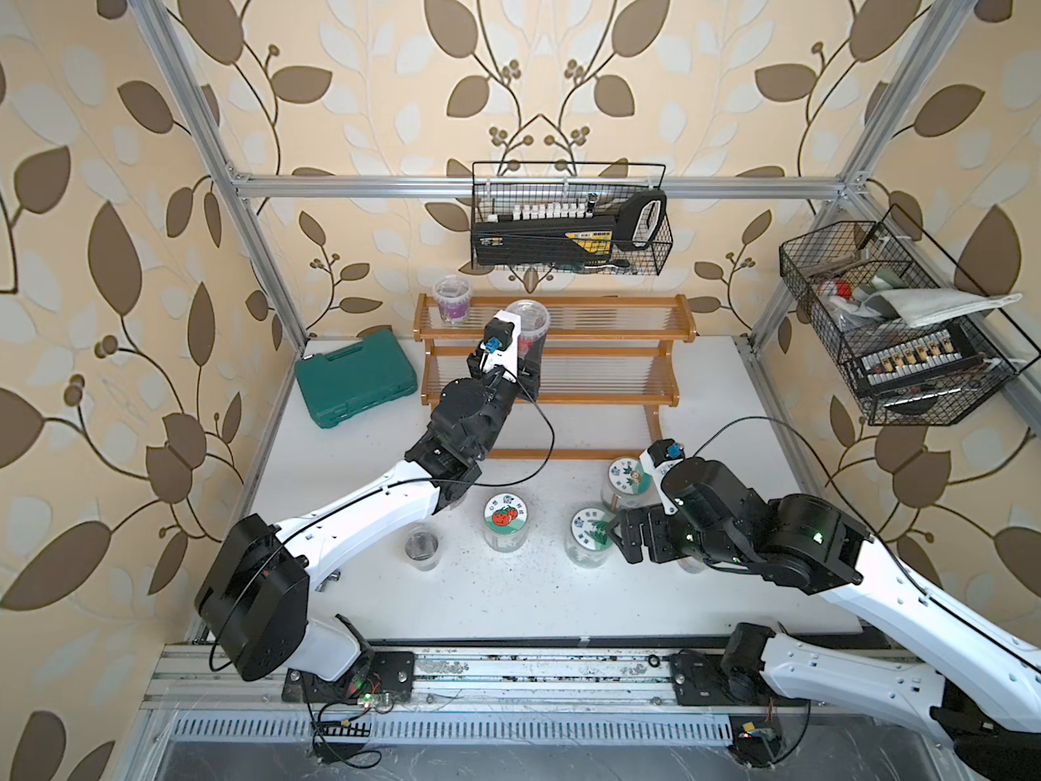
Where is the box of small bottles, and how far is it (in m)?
(945, 353), 0.663 m
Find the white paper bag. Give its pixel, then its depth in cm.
(918, 306), 64.9 cm
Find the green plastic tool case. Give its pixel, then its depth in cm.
(343, 384), 110.4 cm
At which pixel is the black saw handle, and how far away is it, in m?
(634, 203), 0.840 m
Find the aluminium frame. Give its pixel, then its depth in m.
(236, 192), 0.937 m
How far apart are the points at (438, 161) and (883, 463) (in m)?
0.99
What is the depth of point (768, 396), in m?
1.15
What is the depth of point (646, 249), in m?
0.95
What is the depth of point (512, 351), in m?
0.61
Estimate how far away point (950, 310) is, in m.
0.62
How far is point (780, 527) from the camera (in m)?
0.46
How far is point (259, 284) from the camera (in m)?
1.09
